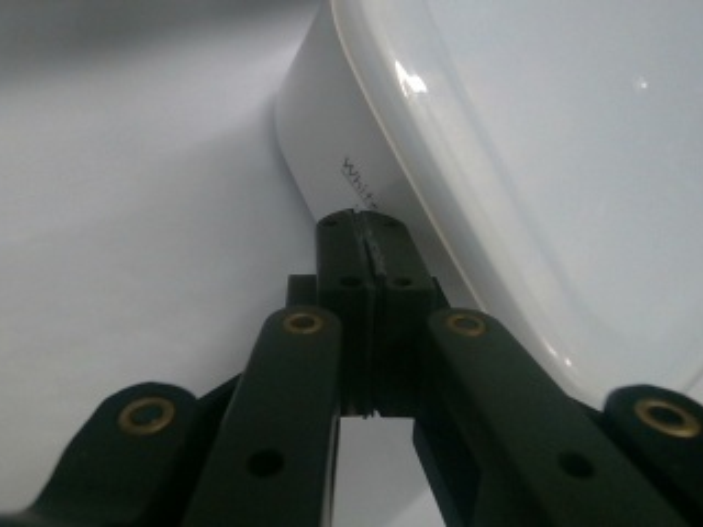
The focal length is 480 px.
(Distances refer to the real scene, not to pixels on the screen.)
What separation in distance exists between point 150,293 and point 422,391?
72 millimetres

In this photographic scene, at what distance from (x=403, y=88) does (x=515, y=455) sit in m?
0.060

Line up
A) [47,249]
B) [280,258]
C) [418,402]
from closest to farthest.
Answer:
[418,402] → [47,249] → [280,258]

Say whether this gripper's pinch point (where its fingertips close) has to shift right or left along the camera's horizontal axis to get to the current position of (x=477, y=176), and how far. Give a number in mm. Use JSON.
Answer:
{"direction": "right", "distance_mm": 24}

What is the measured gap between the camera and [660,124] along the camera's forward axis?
12.4 centimetres

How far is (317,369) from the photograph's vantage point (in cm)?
6.6

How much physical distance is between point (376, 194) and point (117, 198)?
0.066 metres

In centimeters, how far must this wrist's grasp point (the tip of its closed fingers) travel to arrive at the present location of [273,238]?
3.2

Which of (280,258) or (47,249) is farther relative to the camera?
(280,258)

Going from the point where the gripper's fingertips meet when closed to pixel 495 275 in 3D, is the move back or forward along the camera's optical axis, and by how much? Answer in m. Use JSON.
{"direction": "back", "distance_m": 0.021}

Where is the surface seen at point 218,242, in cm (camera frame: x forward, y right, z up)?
(12.5, -3.5, 0.6)

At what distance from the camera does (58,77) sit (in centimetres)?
11.5

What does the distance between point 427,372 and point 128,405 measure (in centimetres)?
4.4

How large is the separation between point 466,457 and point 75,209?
102mm

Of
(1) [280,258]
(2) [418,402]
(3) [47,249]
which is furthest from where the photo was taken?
(1) [280,258]

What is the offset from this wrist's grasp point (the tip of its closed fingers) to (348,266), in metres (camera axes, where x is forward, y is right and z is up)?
(-0.021, 0.001, -0.005)

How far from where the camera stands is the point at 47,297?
10.5 cm

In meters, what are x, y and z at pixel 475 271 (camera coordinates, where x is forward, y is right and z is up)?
(0.089, 0.023, -0.001)

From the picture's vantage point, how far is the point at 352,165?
0.099 metres

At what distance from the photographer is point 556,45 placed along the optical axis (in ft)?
0.347

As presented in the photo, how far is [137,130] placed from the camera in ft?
0.397

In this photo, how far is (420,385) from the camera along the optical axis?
0.263 feet

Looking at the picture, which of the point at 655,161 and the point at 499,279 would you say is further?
the point at 655,161

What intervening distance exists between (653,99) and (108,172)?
5.48 inches

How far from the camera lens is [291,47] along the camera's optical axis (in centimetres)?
14.6

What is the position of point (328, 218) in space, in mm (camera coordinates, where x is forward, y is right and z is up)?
(103, -5, 10)
